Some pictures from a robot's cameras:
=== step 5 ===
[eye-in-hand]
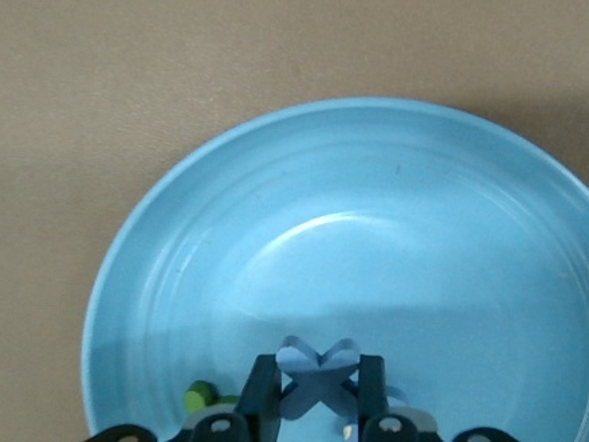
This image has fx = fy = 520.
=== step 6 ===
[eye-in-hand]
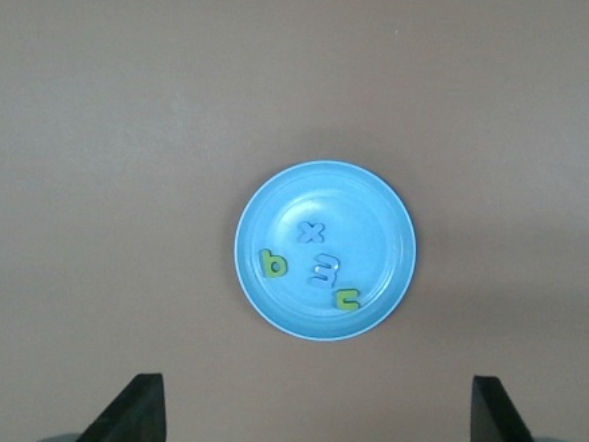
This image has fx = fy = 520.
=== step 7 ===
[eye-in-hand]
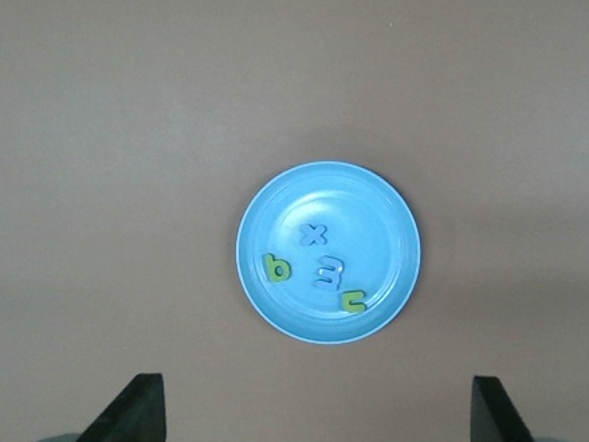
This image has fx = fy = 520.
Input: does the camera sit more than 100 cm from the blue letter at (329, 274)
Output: No
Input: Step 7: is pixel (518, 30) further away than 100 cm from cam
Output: No
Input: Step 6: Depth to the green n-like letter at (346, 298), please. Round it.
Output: 59 cm
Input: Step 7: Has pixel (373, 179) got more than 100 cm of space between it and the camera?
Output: No
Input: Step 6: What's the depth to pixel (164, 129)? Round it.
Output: 60 cm
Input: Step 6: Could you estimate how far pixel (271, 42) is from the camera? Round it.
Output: 59 cm
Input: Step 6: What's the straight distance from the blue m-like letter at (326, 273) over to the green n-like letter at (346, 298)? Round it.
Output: 4 cm
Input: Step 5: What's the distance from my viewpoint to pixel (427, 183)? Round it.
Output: 18 cm
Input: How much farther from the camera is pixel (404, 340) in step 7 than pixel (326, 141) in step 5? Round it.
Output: 41 cm
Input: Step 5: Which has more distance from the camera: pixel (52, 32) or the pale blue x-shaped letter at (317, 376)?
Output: Pixel (52, 32)
